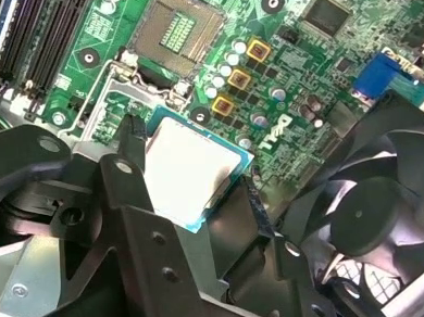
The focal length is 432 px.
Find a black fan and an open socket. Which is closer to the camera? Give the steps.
Black fan: at (380, 220), depth: about 17.3 cm
Open socket: at (180, 31), depth: about 23.9 cm
Comparison: 17.3 < 23.9
Closer: black fan
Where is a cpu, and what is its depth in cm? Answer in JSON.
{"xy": [189, 167], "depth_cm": 14.9}
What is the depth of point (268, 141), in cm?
27.4
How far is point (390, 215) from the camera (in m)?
0.170
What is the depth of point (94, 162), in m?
0.119
